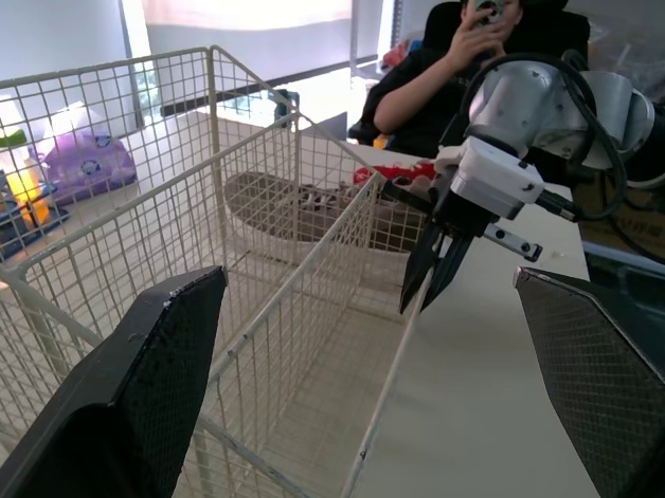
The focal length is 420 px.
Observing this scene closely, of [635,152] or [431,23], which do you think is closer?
[635,152]

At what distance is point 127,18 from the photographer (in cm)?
100.9

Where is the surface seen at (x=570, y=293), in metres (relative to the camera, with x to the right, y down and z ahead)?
(0.045, 0.008, 0.078)

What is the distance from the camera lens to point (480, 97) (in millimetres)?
306

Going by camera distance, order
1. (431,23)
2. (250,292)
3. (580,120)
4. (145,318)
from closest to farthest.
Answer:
1. (145,318)
2. (580,120)
3. (250,292)
4. (431,23)

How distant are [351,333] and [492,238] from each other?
0.157 metres

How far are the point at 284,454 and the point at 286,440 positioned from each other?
0.011 meters

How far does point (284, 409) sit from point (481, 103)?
0.277m

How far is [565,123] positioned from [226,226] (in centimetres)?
33.4

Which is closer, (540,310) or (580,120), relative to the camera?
(540,310)

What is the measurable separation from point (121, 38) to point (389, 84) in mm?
708

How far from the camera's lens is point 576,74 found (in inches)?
11.33

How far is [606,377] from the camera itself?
0.067 m

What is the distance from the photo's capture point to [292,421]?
320mm

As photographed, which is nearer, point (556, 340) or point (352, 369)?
point (556, 340)

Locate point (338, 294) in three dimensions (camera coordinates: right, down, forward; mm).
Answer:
(6, 43, 401)

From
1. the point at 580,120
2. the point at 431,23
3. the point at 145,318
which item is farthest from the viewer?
the point at 431,23

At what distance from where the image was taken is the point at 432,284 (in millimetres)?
329

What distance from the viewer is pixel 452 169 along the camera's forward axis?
326 millimetres

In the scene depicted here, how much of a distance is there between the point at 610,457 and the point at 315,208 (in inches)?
15.00

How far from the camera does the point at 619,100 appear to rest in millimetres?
298

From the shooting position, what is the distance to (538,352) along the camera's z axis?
9.3 cm

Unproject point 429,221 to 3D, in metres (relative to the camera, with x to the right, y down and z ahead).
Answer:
(0.080, -0.023, 0.342)
